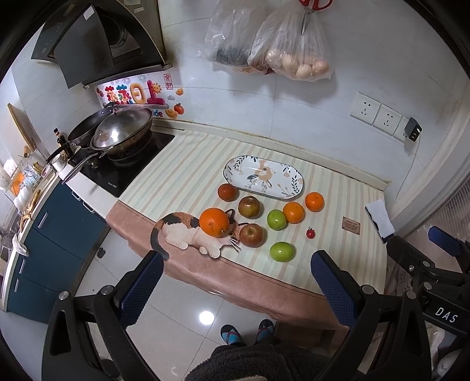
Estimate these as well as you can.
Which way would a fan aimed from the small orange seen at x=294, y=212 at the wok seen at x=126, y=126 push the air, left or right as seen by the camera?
left

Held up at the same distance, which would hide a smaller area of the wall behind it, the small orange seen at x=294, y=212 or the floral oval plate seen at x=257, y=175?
the small orange

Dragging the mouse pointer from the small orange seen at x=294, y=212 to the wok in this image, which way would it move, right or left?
left

